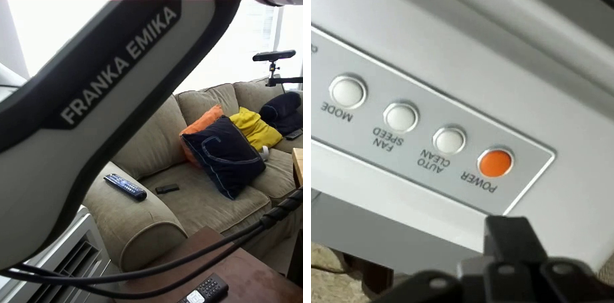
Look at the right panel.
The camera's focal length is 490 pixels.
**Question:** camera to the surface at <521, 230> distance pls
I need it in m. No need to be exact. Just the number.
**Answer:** 0.16

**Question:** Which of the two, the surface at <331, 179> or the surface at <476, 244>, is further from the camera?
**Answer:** surface at <476, 244>

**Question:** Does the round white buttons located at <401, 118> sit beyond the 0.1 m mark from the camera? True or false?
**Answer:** True.

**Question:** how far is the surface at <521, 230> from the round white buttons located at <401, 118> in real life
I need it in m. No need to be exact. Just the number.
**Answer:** 0.08

